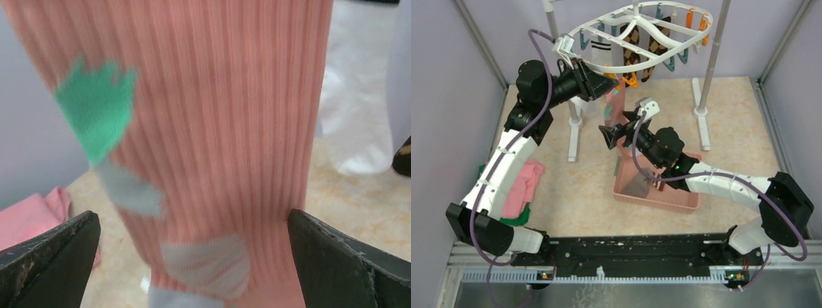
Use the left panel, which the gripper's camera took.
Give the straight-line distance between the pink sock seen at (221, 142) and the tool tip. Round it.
5 cm.
